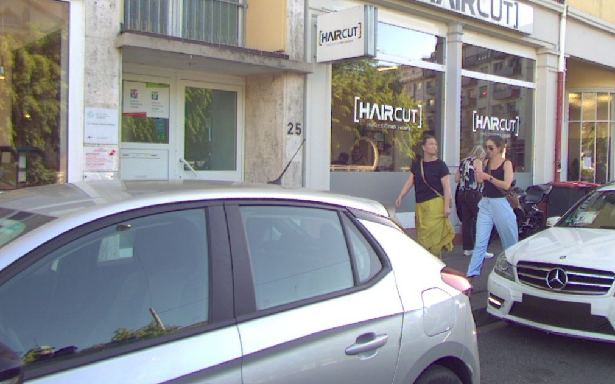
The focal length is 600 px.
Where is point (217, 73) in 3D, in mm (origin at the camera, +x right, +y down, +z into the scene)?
(-1203, -1525, 8015)

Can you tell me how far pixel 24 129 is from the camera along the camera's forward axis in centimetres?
792

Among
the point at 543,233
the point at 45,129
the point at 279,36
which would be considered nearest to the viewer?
the point at 543,233

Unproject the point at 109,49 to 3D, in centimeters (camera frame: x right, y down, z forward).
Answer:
(-203, -141, 618)

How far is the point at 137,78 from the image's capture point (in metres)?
7.31

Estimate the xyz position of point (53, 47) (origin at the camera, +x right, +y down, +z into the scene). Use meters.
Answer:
(-2.94, -1.61, 6.99)

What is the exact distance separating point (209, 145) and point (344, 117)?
6.85m

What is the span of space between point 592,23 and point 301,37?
27.0 feet

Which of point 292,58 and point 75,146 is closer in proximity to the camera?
point 75,146

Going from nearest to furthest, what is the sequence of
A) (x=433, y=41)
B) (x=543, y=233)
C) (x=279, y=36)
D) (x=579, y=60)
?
1. (x=543, y=233)
2. (x=279, y=36)
3. (x=433, y=41)
4. (x=579, y=60)

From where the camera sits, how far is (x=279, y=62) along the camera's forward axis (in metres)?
7.34

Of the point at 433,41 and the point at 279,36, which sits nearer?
the point at 279,36

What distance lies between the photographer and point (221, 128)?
29.0ft

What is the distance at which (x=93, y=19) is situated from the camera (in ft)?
19.9

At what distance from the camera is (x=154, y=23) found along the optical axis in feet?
24.0

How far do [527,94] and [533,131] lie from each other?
0.73 metres

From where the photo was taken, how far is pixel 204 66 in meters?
7.70

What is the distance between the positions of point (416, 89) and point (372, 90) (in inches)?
229

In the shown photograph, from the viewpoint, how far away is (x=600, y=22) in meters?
13.0

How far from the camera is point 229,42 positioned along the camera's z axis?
807cm

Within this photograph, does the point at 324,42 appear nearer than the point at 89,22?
No

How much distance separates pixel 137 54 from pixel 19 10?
2.31 metres

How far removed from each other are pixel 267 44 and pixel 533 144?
262 inches
